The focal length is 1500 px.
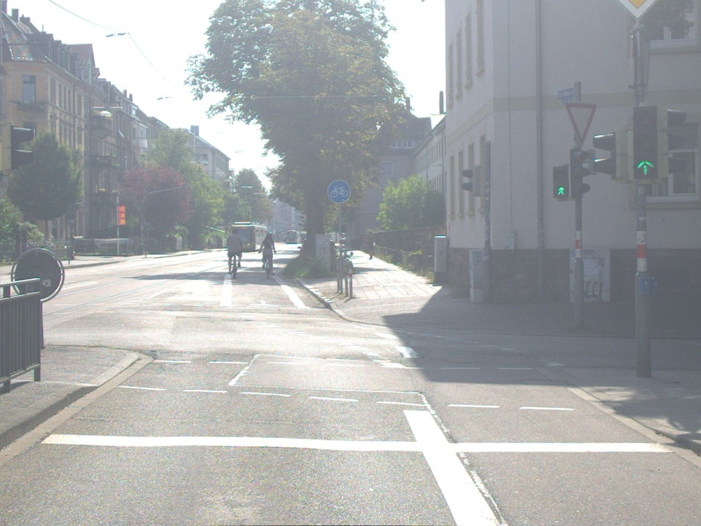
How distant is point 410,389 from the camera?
52.3 feet

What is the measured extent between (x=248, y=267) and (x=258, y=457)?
141 feet

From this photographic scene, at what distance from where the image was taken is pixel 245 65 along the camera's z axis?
6696 cm

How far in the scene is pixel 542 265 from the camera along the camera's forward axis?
1188 inches

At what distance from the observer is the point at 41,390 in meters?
13.8

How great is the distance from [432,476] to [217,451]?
1.69 m

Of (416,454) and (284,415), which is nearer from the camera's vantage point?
(416,454)

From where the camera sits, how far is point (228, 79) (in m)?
68.5

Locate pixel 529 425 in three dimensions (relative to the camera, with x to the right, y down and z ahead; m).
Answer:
(1.54, 1.39, 12.94)

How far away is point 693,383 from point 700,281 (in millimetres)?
12960

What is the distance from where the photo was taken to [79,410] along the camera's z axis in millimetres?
13253

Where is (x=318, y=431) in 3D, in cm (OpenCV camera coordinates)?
(-26, 135, 1205)

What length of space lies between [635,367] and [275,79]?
143 feet

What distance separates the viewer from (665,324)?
25.7 m

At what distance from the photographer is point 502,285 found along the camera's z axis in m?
30.5

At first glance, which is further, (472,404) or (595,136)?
(595,136)

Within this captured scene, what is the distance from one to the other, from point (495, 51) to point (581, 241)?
5337 mm

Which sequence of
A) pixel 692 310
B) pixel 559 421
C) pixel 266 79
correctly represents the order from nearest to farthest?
pixel 559 421, pixel 692 310, pixel 266 79

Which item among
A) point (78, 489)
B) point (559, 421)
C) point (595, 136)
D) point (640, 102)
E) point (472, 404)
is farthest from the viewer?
point (640, 102)

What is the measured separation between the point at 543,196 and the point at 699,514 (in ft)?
71.2

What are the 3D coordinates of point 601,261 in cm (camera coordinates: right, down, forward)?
(491, -4, 2945)

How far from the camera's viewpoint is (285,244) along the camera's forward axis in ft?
174

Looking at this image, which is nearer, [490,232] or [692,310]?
[692,310]
